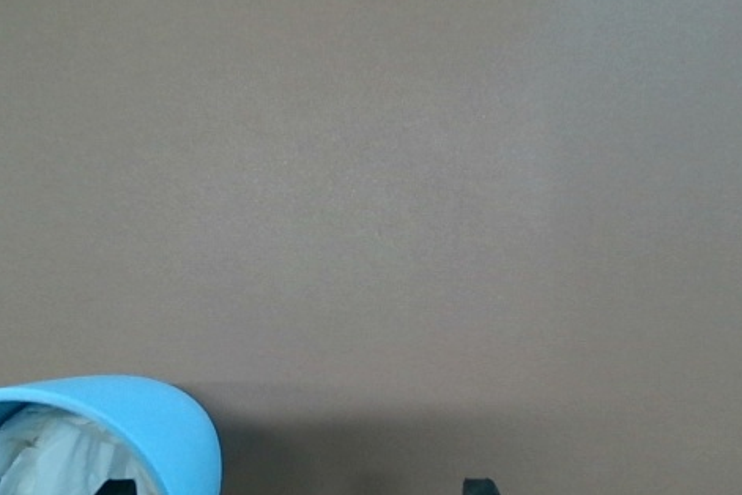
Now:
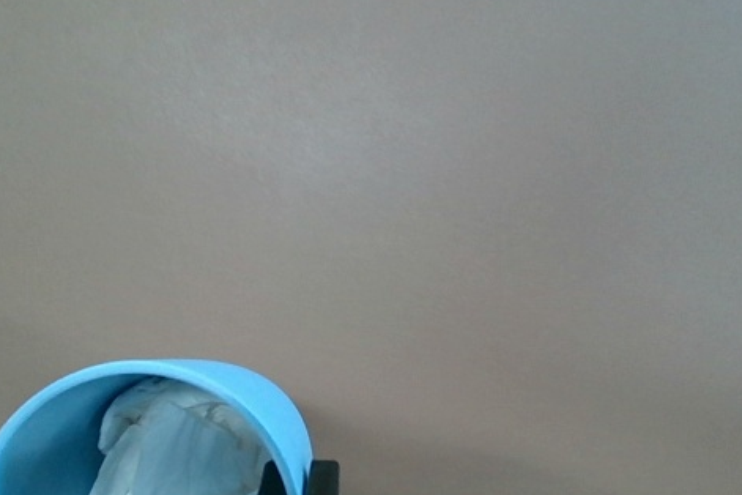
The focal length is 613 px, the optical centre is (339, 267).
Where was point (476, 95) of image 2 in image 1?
out of view
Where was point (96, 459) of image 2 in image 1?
moved
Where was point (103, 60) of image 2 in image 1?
[672, 228]
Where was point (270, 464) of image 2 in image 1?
on the gripper
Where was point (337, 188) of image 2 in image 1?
out of view
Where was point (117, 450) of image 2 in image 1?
moved
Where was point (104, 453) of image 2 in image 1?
moved
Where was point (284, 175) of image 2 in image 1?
out of view
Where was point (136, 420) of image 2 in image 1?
moved
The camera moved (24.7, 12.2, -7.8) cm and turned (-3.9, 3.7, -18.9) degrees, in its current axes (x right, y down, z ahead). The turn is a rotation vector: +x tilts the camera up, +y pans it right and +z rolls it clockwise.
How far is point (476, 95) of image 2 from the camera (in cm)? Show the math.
In image 1: out of view, so can't triangulate
Depth: about 34.7 cm
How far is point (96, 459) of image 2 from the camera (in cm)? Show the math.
In image 1: it moved, so can't triangulate
Depth: about 17.7 cm
